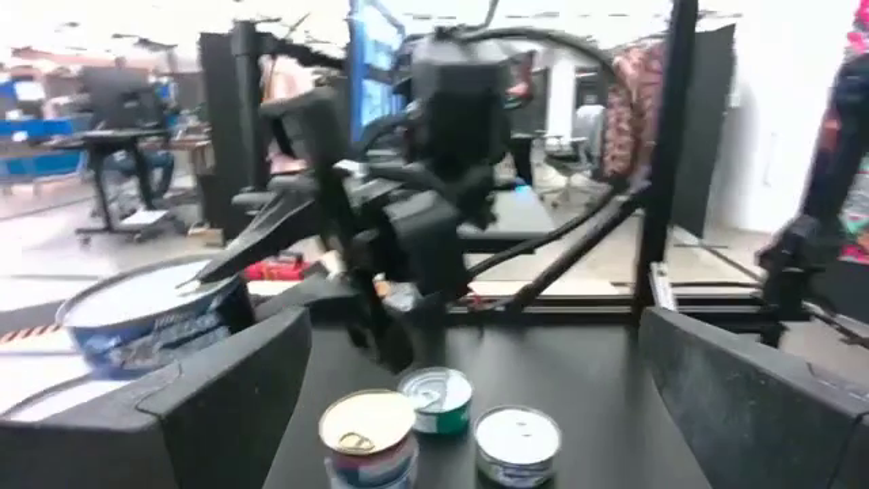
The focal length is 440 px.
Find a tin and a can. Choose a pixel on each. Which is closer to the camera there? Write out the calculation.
Tin: pixel (137, 321), depth ≈ 19.9 cm
Can: pixel (518, 433), depth ≈ 44.4 cm
Comparison: 19.9 < 44.4
Closer: tin
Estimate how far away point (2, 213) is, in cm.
447.5
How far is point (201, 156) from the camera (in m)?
4.059
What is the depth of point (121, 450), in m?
0.051
